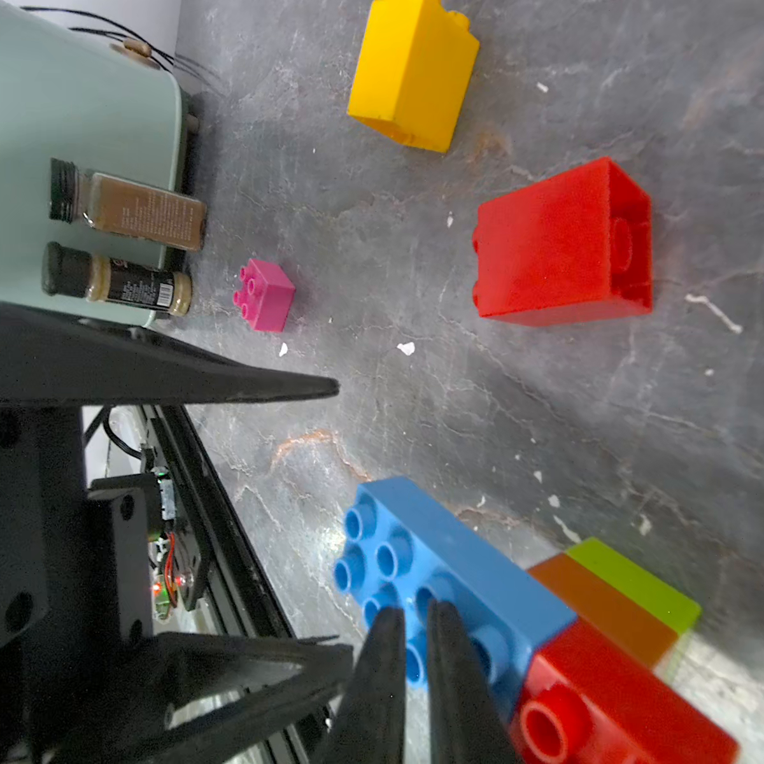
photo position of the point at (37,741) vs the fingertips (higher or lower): lower
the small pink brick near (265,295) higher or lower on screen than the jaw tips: higher
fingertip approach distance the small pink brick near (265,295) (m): 0.188
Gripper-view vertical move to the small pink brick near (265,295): up
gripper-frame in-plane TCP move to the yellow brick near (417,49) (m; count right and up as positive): -0.001, 0.118
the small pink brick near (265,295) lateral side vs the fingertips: left
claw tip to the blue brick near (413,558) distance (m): 0.016
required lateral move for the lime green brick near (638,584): right
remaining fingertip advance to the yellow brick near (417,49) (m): 0.123
